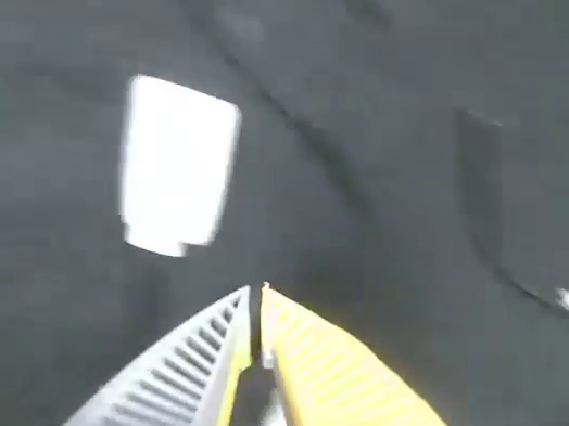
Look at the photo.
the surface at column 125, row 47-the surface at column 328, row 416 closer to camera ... the surface at column 328, row 416
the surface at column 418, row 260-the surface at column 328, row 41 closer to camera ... the surface at column 328, row 41
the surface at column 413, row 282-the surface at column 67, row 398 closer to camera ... the surface at column 67, row 398
